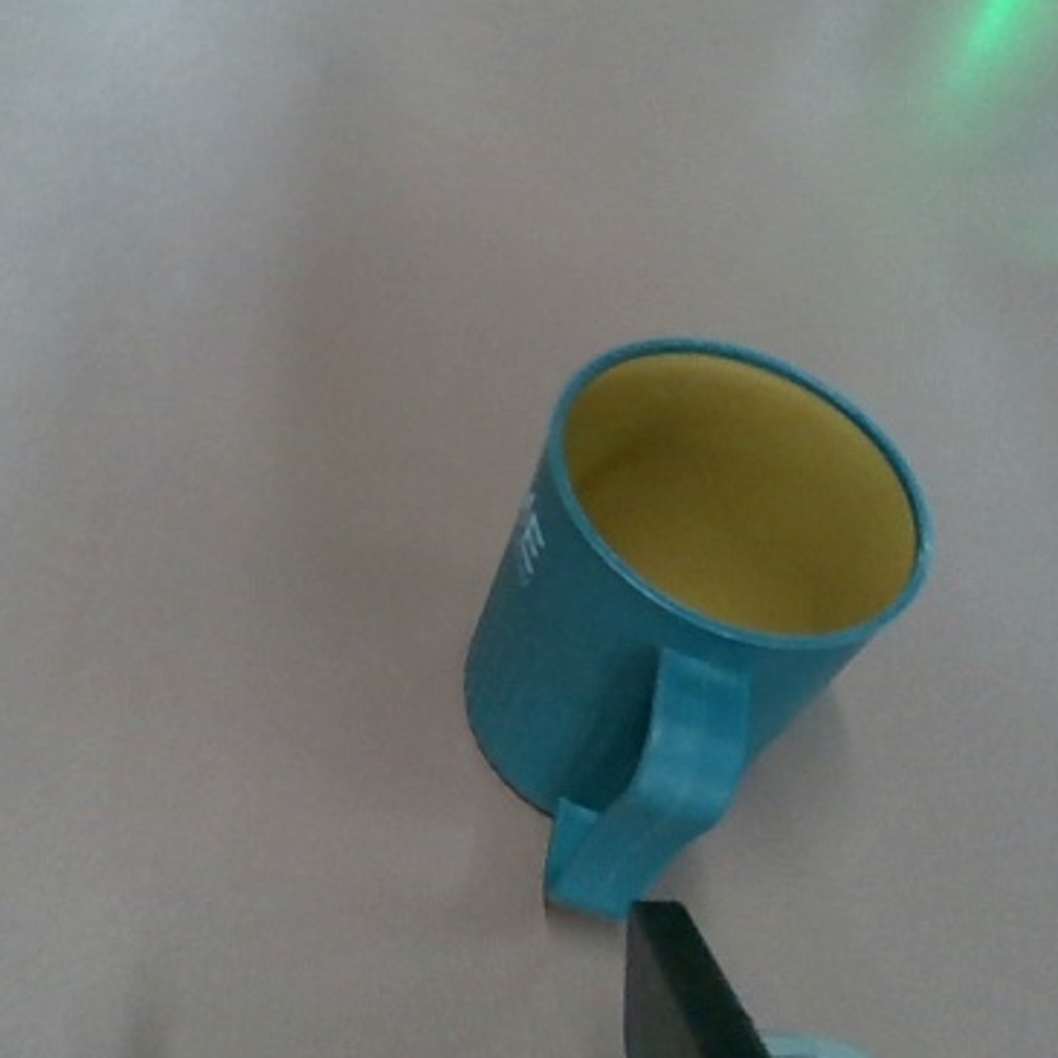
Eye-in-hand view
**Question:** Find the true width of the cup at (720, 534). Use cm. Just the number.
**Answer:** 6.6

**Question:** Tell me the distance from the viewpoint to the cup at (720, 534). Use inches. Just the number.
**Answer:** 10.8

